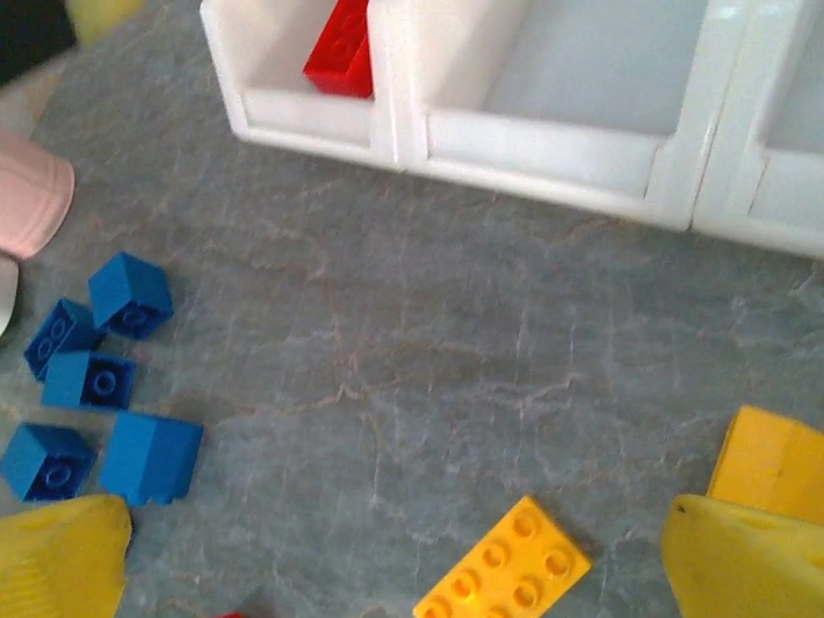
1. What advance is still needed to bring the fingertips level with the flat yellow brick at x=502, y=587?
around 0.060 meters
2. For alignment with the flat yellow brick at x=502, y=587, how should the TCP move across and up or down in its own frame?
right: 0.038 meters; down: 0.096 meters
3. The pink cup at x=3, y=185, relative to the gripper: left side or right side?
left
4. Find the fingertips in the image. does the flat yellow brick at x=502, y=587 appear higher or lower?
lower
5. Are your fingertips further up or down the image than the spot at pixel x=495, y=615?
up
